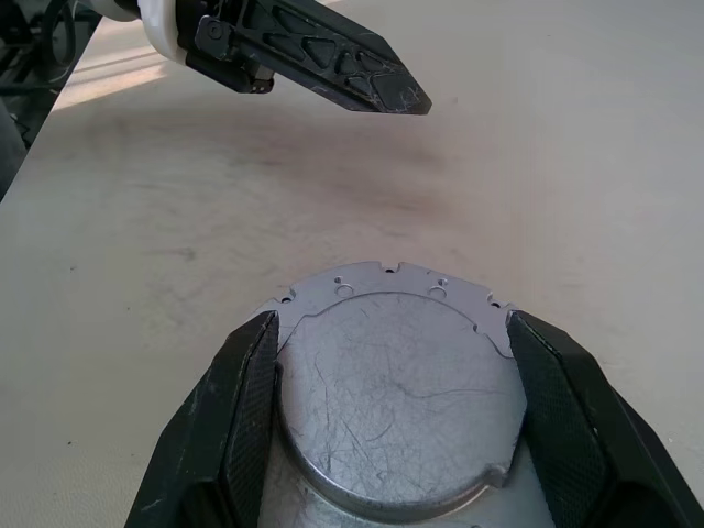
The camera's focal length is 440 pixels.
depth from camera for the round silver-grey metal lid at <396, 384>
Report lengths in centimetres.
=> Roughly 9.3 cm.
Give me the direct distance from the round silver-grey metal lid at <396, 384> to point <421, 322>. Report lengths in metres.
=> Around 0.018 m, point to point.
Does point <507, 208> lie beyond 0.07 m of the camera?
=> yes
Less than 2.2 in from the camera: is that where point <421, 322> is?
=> no
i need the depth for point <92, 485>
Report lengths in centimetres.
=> 11.1 cm.
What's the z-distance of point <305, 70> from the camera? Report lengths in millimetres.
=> Approximately 146 mm.
